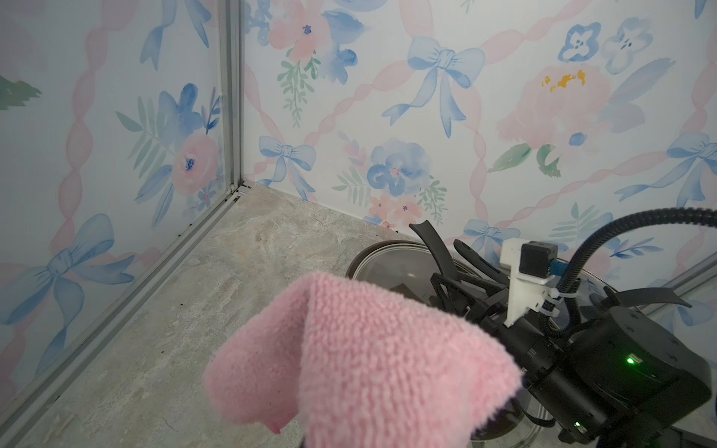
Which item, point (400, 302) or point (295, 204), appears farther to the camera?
point (295, 204)

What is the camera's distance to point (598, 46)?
44.3 centimetres

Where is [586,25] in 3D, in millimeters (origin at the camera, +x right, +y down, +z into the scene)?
(401, -327, 429)

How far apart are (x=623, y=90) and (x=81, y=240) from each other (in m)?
0.914

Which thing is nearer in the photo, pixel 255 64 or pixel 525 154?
pixel 255 64

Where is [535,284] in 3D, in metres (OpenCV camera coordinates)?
(0.194, 0.056, 0.266)

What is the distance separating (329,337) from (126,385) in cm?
39.2

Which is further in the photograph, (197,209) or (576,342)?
(197,209)

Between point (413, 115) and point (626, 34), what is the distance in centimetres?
36.6

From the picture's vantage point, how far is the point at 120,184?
358 mm

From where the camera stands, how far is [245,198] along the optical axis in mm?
599

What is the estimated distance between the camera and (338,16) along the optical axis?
18.22 inches

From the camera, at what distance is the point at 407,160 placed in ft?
1.960

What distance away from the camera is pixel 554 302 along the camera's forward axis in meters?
0.256

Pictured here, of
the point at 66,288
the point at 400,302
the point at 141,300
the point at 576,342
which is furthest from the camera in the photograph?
the point at 141,300

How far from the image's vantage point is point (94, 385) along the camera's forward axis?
29.3 centimetres

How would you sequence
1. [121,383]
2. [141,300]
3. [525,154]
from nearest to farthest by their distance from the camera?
1. [121,383]
2. [141,300]
3. [525,154]

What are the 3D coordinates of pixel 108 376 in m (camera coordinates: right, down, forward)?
(-0.295, 0.167, 0.302)

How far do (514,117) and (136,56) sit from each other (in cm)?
64.7

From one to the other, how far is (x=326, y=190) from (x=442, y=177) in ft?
0.973

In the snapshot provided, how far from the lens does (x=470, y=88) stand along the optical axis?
502 mm

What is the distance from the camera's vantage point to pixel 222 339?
0.367 meters

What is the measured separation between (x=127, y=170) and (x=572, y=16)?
74.9 cm
